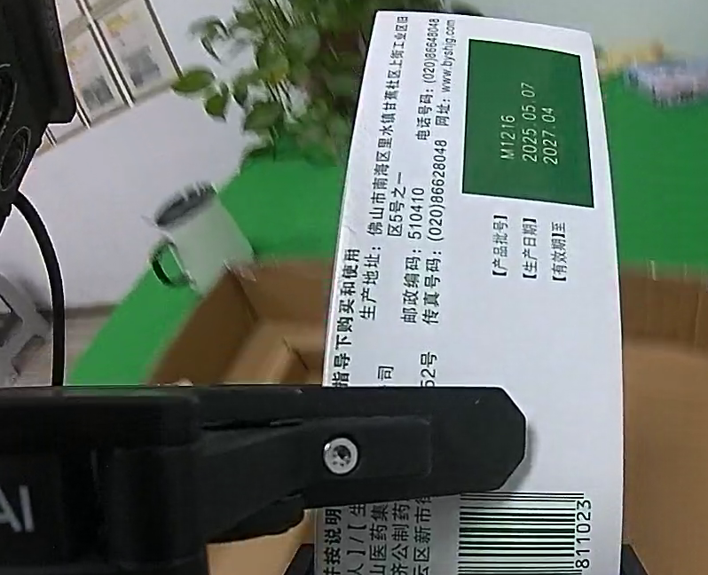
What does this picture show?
A black gripper holds a white and green box printed with Chinese text and a barcode, with a cardboard box, a mug and a leafy plant behind it.

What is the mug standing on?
The green surface

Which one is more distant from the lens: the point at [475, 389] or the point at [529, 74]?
The point at [529, 74] is further.

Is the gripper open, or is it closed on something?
Closed on a white box

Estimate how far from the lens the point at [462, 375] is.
Estimated at 10.8 centimeters.

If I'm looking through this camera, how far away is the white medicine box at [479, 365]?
Depth: 10.8 centimeters.

